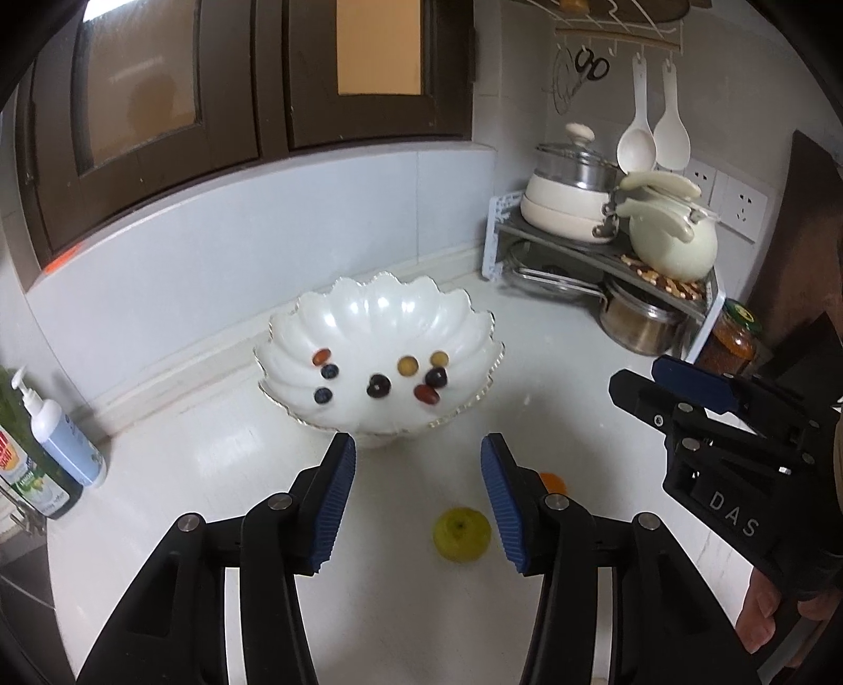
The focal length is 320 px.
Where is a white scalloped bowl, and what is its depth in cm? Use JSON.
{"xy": [384, 320], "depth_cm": 46.9}
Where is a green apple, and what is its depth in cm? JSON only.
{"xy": [461, 531], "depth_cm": 22.4}
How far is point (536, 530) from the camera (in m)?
0.069
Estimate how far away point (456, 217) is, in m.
0.543
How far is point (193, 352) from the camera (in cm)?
36.8
